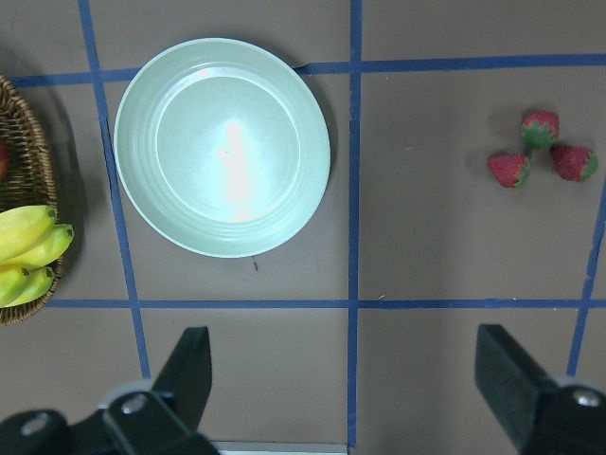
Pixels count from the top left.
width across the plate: 19 centimeters
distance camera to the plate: 42 centimeters
